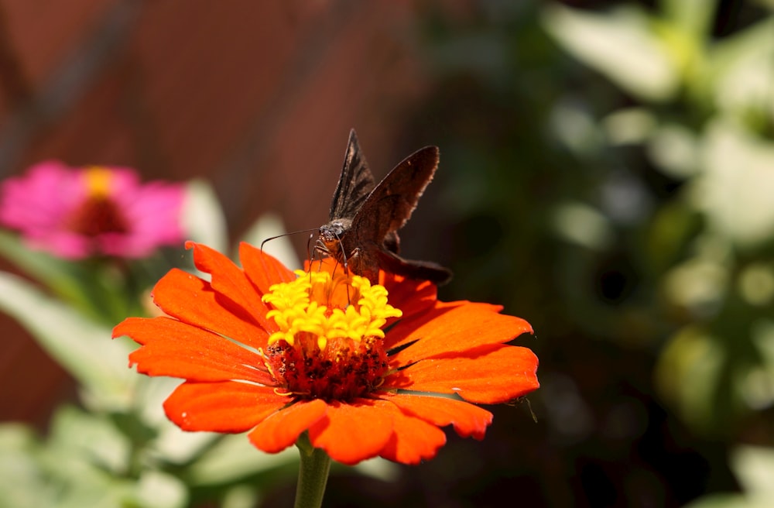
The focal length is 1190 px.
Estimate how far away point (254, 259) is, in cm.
18.6
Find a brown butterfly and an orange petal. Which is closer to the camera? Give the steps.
Brown butterfly: pixel (378, 216), depth ≈ 19.0 cm
Orange petal: pixel (189, 351), depth ≈ 16.2 cm
Compare the depths: 16.2 < 19.0
Closer to the camera: orange petal
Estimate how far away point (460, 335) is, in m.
0.173
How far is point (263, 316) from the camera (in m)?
0.183
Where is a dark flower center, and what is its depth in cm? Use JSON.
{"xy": [328, 371], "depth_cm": 17.4}
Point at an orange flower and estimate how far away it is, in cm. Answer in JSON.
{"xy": [327, 357], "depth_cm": 17.6}
